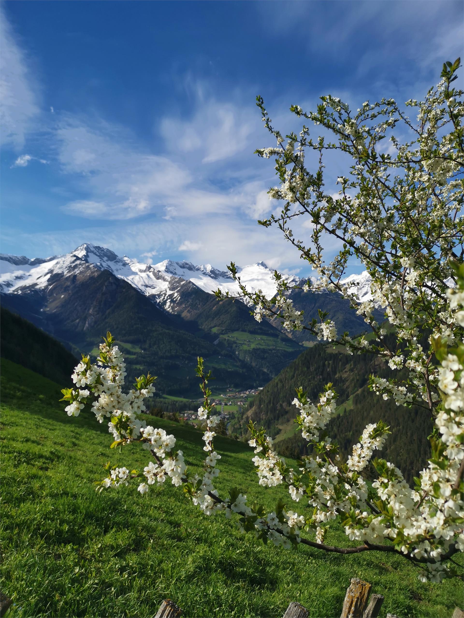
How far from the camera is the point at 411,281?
5980mm

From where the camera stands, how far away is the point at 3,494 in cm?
769

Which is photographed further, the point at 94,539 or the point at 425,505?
the point at 94,539

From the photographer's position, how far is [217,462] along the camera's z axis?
33.2 meters

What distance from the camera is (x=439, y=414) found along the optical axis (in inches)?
101

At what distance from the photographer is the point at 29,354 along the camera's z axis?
3007 inches

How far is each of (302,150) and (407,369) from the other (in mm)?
6157

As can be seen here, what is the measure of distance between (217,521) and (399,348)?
27.9ft

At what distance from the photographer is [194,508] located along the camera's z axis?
11.0 m

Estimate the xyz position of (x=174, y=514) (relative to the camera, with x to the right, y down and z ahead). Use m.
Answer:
(-1.88, 6.74, 9.96)

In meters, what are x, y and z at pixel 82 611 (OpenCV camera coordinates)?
(-2.59, 5.26, 5.26)

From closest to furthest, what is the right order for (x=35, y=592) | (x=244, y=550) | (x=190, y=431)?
(x=35, y=592)
(x=244, y=550)
(x=190, y=431)

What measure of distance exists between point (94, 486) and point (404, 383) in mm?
9625

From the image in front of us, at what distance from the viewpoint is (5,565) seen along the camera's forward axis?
217 inches

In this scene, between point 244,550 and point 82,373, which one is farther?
point 244,550

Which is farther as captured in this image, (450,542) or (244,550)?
(244,550)

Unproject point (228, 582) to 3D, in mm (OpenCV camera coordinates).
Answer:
(-93, 6402, 7102)

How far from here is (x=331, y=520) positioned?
19609 mm

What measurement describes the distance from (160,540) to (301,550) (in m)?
5.55

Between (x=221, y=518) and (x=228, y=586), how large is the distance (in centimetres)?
442

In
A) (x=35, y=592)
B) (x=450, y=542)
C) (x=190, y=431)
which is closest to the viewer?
(x=450, y=542)

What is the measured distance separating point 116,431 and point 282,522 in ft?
8.57

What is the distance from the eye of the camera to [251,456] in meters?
44.7
